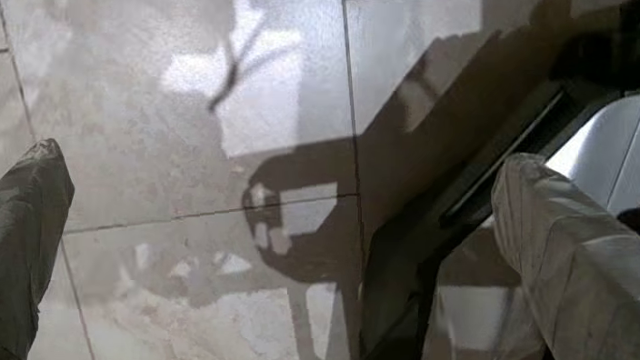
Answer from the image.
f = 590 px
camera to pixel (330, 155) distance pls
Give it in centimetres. Somewhere near 62.7 cm.
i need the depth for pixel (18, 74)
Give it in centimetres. That's 54.8 cm.
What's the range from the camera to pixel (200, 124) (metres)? 0.594 m from the camera.
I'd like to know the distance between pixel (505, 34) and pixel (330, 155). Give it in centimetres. Best guess: 20.7 cm.
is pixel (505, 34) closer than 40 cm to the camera no
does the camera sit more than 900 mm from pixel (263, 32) no
